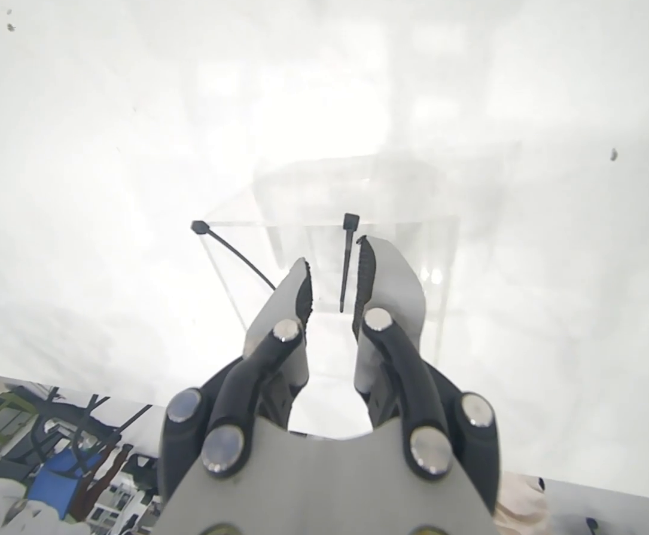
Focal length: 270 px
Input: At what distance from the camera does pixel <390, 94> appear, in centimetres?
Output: 9.0 centimetres.
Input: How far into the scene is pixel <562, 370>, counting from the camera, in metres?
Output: 0.147 metres.
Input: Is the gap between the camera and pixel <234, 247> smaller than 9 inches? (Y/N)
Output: Y.
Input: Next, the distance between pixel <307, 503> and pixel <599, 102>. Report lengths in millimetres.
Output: 135 millimetres.
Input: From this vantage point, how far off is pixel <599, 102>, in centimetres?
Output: 7.5 centimetres.
